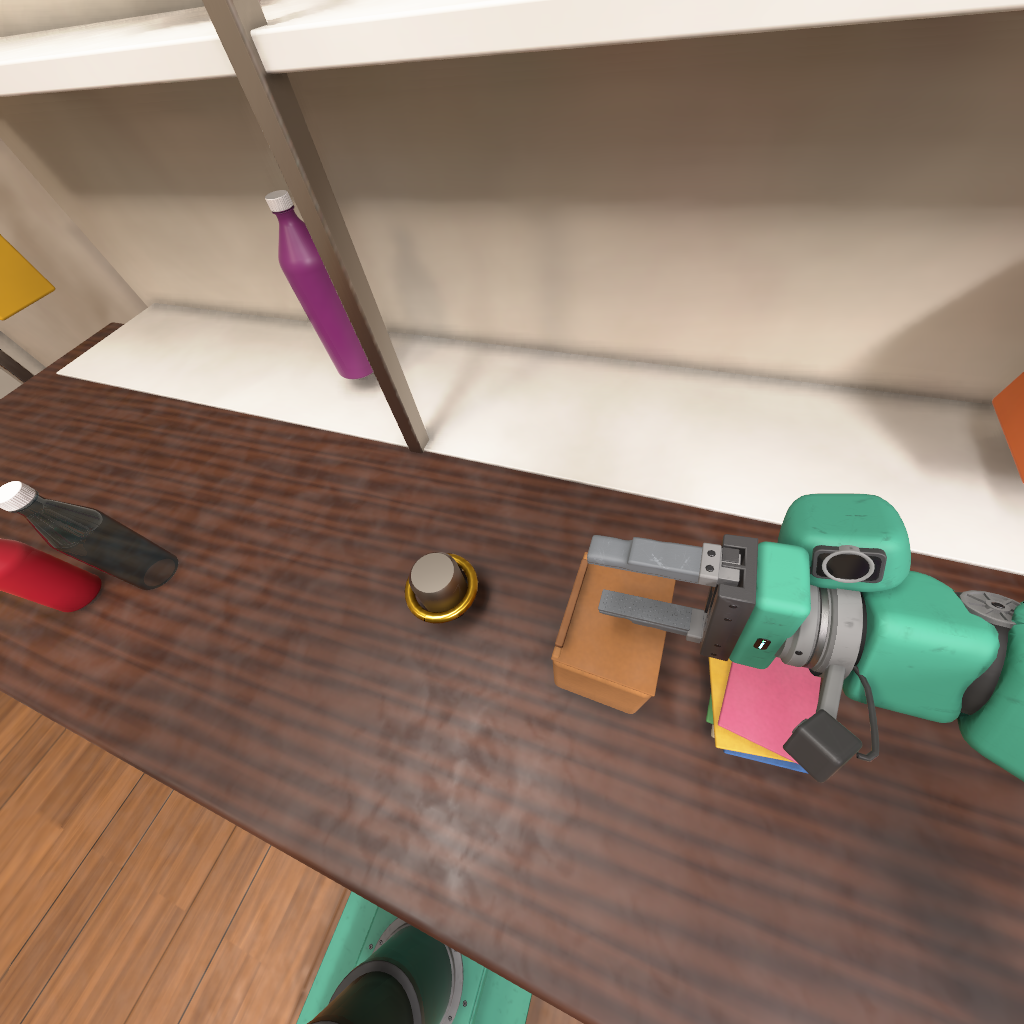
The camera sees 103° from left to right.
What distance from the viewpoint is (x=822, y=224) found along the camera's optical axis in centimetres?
55.4

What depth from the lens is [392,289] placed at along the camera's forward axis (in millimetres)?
873

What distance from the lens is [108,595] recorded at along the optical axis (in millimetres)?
643

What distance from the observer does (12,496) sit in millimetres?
471

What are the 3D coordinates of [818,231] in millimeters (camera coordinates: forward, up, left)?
(561, 389, -425)

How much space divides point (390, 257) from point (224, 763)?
88.4 centimetres

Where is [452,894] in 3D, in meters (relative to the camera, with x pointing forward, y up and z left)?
(0.404, -0.382, 0.059)

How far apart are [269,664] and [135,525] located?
1.376 ft

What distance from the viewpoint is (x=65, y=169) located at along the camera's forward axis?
90.6 cm

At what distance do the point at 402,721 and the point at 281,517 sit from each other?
411mm

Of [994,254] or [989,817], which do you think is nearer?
[989,817]

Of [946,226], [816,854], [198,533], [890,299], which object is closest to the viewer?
[816,854]

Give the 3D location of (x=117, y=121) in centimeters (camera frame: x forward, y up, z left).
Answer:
(77.4, 74.7, 75.4)

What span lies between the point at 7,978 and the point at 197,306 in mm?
1847

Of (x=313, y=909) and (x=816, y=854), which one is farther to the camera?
(x=313, y=909)

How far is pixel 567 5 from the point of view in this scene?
263 millimetres

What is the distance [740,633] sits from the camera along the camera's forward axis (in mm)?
272

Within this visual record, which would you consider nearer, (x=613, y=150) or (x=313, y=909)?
(x=613, y=150)

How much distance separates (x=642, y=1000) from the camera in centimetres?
35.2

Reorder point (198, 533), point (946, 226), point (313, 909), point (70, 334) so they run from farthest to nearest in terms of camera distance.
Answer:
1. point (70, 334)
2. point (313, 909)
3. point (198, 533)
4. point (946, 226)

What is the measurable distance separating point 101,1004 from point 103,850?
34.4cm

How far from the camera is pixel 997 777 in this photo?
41.0 centimetres

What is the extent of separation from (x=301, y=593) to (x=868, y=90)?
94.1 cm
